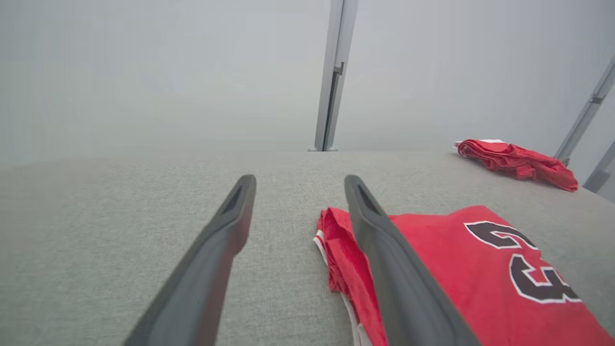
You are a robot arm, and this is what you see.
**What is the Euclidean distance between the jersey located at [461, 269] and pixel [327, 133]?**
As the crow flies, the jersey located at [461, 269] to pixel [327, 133] is 0.627 m.

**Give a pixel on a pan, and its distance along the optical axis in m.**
I don't see any pan in this image.

